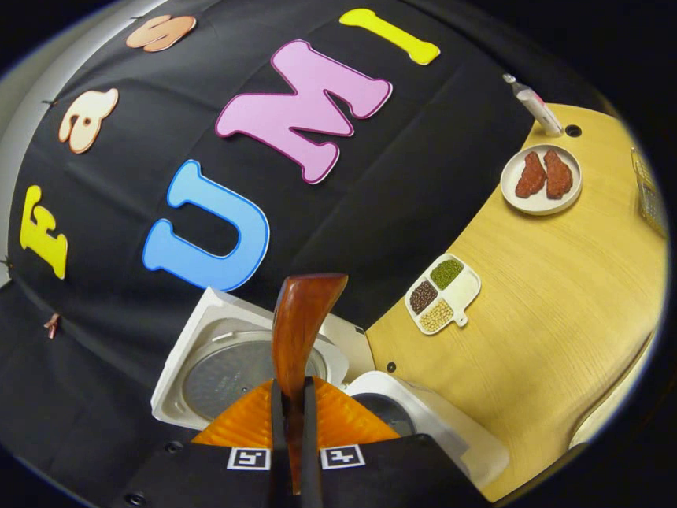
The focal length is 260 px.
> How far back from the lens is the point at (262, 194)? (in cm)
The camera is 54.8 centimeters from the point at (262, 194).
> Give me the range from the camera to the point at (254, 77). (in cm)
It's about 43.7 centimeters away.
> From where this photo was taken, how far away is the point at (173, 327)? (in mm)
Approximately 537 millimeters.
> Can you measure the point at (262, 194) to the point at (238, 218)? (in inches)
The distance is about 3.4 inches.
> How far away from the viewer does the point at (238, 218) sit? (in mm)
Maybe 552 millimeters.
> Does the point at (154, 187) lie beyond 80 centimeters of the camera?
nope
